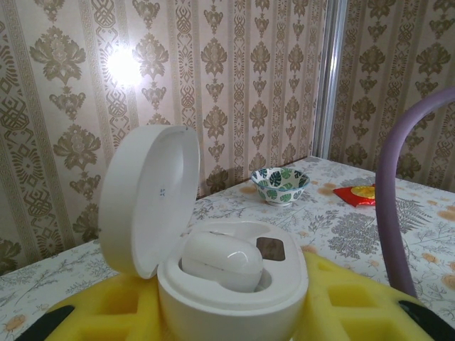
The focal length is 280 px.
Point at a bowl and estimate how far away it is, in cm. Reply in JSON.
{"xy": [281, 180], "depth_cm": 63.6}
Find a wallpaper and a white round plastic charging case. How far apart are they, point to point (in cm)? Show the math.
Wallpaper: pixel (228, 69), depth: about 60.0 cm
White round plastic charging case: pixel (149, 191), depth: about 8.2 cm
Difference in the image plane: about 22.8 cm
Depth difference = 60.0 - 8.2 = 51.8 cm
Total distance = sqrt(difference in the image plane^2 + depth difference^2) = sqrt(22.8^2 + 51.8^2) = 56.6 cm
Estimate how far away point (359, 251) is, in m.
0.443
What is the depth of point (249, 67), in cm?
63.9
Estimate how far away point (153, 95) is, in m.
0.500
